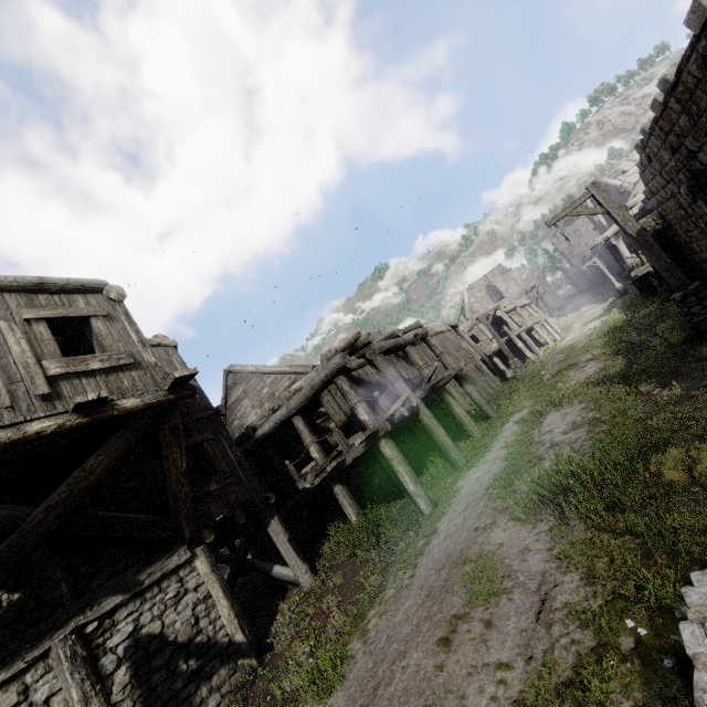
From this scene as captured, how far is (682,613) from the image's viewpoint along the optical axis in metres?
3.04

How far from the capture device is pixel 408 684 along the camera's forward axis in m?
4.06

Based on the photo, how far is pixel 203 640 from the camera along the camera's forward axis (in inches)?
274

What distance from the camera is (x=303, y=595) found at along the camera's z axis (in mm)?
9141

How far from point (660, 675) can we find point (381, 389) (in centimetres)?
1224

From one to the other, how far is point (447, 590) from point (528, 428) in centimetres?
599

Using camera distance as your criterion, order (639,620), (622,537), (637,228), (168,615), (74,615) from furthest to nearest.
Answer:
(637,228)
(168,615)
(74,615)
(622,537)
(639,620)

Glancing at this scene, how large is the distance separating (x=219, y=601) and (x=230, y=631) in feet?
1.98

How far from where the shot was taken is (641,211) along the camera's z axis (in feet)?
72.3

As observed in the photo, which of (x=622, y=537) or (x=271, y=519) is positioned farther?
(x=271, y=519)

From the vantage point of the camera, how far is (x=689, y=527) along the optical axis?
3.81m

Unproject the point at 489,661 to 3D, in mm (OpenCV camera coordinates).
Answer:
(1412, 3184, 3658)

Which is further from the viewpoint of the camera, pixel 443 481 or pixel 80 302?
pixel 443 481

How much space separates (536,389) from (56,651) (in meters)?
14.2

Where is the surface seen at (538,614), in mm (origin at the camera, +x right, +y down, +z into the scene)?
(1988, 2808, 3799)

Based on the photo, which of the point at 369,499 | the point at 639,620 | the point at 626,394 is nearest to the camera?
the point at 639,620

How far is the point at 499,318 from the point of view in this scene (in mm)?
34000

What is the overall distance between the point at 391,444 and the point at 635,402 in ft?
18.1

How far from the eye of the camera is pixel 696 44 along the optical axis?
21.1 feet

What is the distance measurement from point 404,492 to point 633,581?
882 centimetres

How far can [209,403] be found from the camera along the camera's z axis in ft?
34.1

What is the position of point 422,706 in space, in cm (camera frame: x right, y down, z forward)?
(72, 369, 369)

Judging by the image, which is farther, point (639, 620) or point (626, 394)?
point (626, 394)
